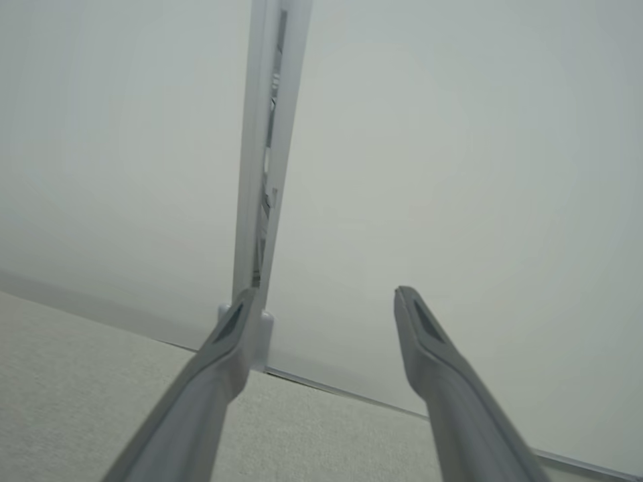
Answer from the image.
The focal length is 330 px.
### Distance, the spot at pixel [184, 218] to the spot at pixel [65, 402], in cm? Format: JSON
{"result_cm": 35.9}

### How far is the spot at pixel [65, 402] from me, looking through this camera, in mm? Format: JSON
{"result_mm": 314}

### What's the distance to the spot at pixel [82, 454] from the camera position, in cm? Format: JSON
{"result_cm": 26.9}

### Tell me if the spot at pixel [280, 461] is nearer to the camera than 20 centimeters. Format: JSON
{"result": false}

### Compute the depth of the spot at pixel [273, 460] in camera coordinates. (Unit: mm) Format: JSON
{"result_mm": 292}

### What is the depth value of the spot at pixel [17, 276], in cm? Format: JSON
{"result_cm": 72.2}

